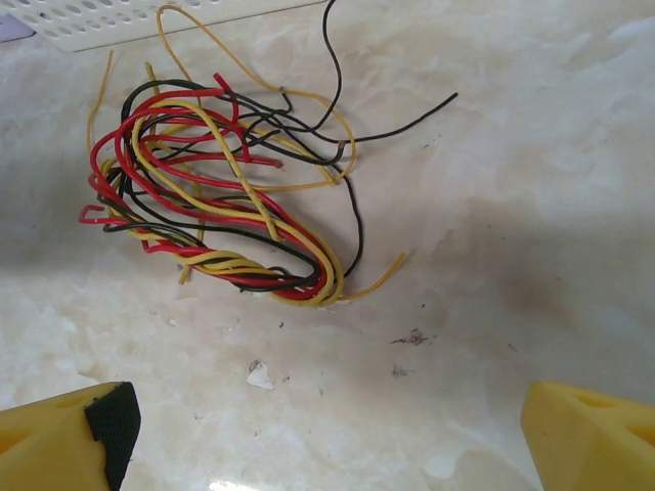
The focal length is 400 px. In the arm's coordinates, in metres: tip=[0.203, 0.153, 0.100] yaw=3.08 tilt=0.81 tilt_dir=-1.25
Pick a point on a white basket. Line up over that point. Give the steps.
White basket: at (76, 25)
Going straight down, the gripper lands at: (406, 385)
Offset right in the picture: about -0.217 m
Offset up in the picture: about 0.246 m
Picture right, in the arm's axes = (cos(yaw), sin(yaw)) = (cos(3.08), sin(3.08)) = (-0.998, 0.062)
Picture up, in the arm's axes = (-sin(yaw), cos(yaw)) = (-0.062, -0.998)
Move = offset right * picture right + offset up * picture up = -0.217 * (-0.998, 0.062) + 0.246 * (-0.062, -0.998) = (0.201, -0.259) m
Goal = tip + move = (0.203, 0.153) + (0.201, -0.259) = (0.404, -0.106) m
Distance to move = sqrt(0.201^2 + (-0.259)^2) = 0.328 m
Lined up before moving (within 0.02 m)? 0.328 >= 0.02, so no
